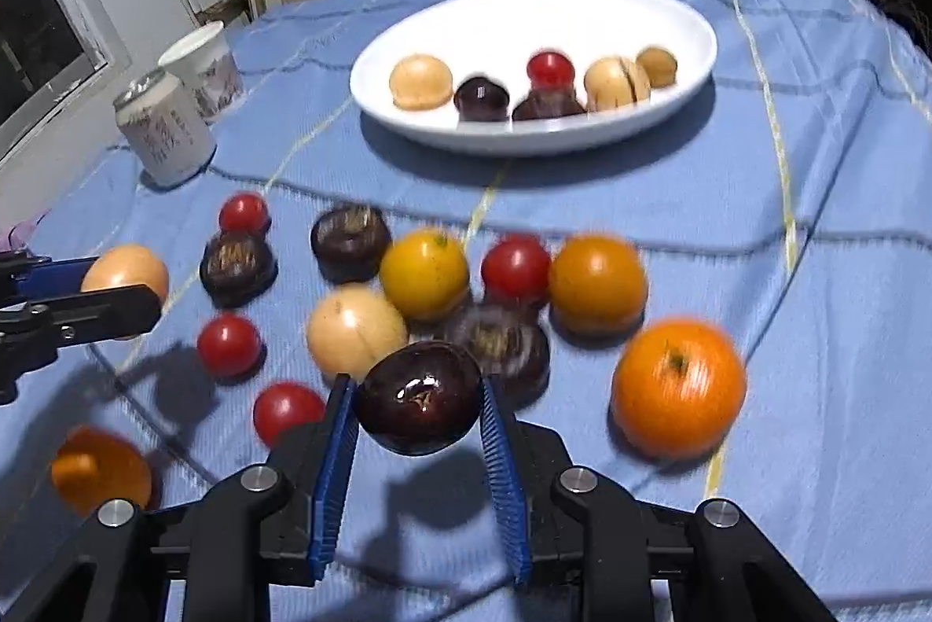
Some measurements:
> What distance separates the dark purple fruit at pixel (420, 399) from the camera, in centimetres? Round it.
Approximately 11 cm
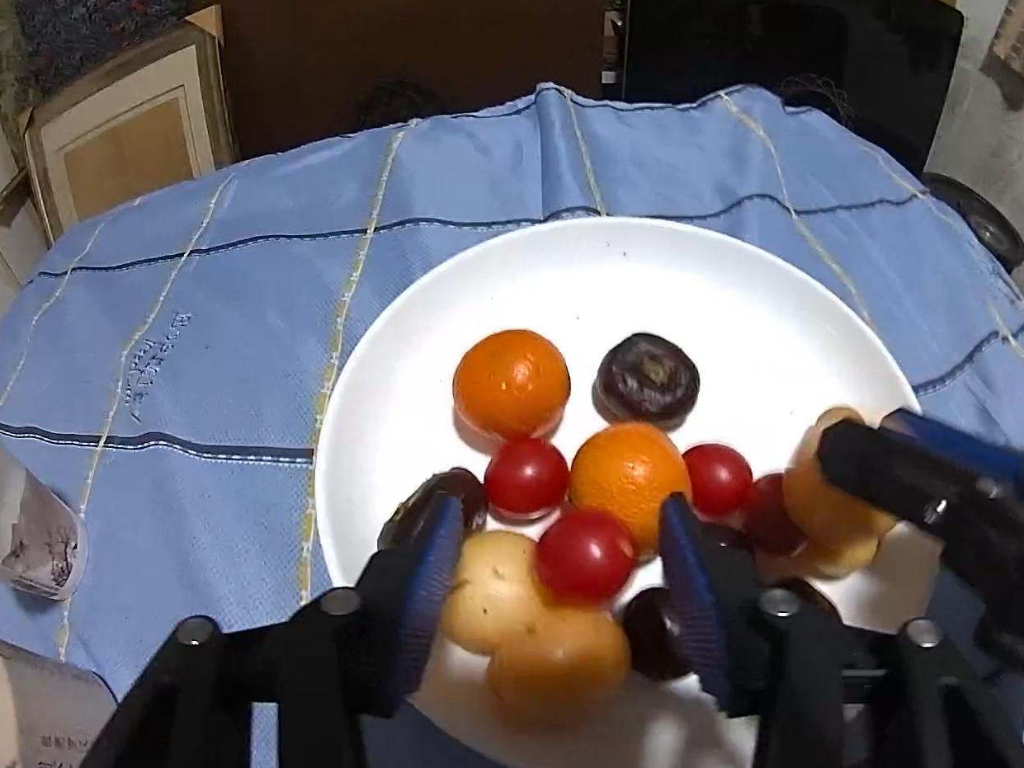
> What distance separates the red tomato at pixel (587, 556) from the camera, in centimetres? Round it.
Approximately 14 cm
